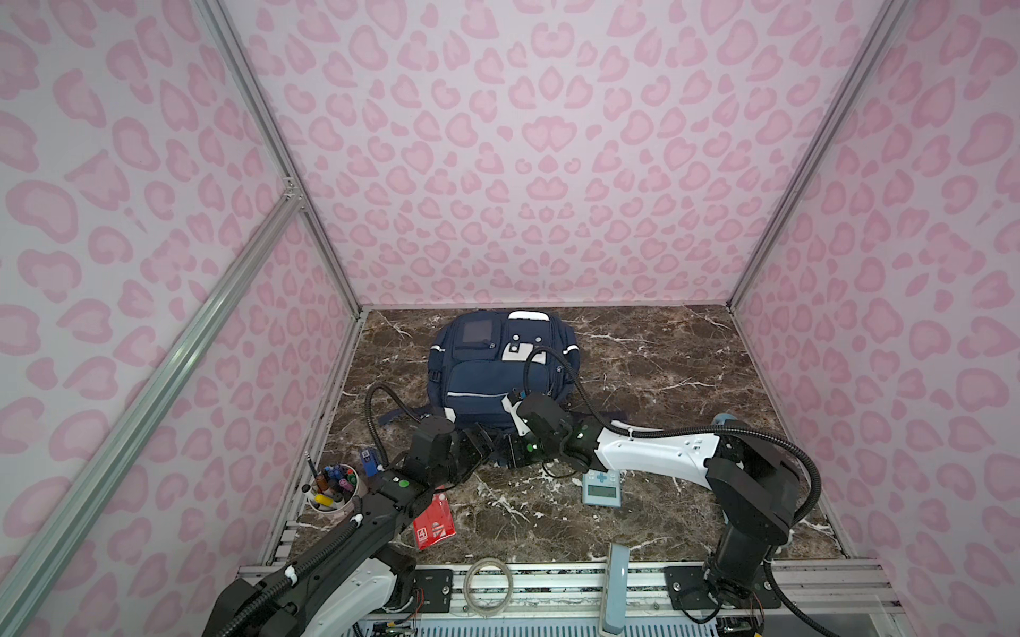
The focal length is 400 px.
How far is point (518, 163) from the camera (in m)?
0.94
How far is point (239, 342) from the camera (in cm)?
79.7
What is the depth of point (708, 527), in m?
0.82
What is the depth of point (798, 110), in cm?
84.5
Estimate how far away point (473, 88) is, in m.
0.82
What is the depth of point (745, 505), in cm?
45.5
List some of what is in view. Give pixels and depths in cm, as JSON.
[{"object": "coiled white cable", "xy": [494, 561], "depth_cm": 76.7}, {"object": "pink pen cup", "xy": [329, 483], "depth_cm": 74.4}, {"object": "aluminium base rail", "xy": [539, 588], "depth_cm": 75.8}, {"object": "grey-blue bar on rail", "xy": [619, 554], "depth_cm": 75.6}, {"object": "aluminium frame strut", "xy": [188, 342], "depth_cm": 63.9}]
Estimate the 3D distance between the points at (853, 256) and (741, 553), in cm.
66.5
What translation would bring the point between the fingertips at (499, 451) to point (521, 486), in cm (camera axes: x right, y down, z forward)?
4.8, 8.9, 4.0
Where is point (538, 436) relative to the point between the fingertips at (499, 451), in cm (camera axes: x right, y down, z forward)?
7.8, -7.0, -15.2
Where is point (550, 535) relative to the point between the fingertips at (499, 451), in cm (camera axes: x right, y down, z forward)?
10.6, 16.4, -2.7
